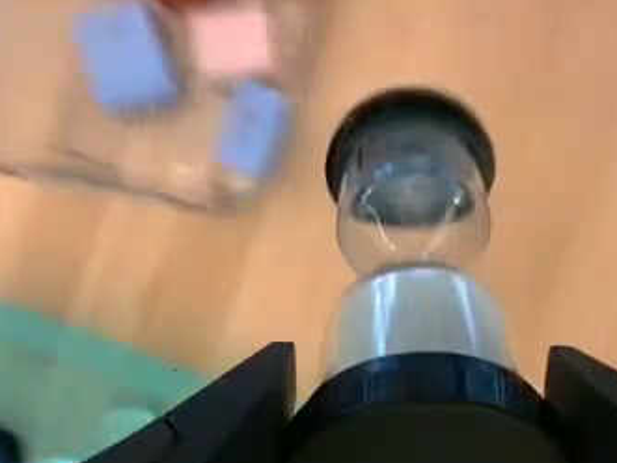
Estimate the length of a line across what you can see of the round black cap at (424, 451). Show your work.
Actual size ~ 3.9 cm
Edge pixels: (287, 451), (560, 451)
Size in pixels = 560 - 287 = 273 px
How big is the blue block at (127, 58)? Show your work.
Actual size ~ 6.0 cm
Edge pixels: (114, 4), (140, 111)
Size in pixels = sqrt((140 - 114)**2 + (111 - 4)**2) = 110 px
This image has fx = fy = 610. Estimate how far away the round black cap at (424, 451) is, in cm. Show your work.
Depth = focal length * actual size / size in pixels = 610 * 3.9 / 273 = 8.7 cm
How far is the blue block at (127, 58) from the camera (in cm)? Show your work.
Depth = focal length * actual size / size in pixels = 610 * 6.0 / 110 = 33.3 cm
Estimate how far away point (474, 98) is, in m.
0.374
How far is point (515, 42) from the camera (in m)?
0.372
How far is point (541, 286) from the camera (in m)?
0.380
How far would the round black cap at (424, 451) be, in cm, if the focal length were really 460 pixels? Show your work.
Depth = focal length * actual size / size in pixels = 460 * 3.9 / 273 = 6.6 cm
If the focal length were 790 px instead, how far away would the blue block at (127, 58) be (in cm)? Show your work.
Depth = focal length * actual size / size in pixels = 790 * 6.0 / 110 = 43.1 cm
